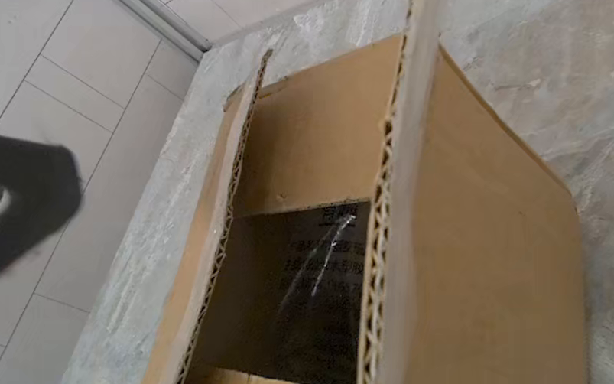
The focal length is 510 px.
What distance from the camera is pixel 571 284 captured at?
242 millimetres

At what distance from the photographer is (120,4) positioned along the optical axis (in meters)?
0.747

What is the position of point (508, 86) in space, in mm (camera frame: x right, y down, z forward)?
(146, -70, 355)

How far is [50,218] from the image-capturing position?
0.414ft

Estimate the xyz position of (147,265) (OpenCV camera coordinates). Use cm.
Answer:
(-17.0, 7.3, 59.7)

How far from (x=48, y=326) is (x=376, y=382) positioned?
27.04 inches

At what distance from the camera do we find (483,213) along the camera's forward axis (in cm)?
17.3

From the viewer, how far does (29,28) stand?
67.4 cm

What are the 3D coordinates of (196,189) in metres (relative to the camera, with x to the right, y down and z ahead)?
(-0.121, -0.004, 0.599)

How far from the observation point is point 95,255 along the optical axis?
2.372 feet

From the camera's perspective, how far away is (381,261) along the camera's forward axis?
0.090 meters

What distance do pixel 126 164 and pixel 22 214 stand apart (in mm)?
659

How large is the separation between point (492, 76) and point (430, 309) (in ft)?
0.904

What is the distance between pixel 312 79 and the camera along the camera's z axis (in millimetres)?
221

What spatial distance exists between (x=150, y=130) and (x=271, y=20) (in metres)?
0.245

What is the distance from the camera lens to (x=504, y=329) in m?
0.177
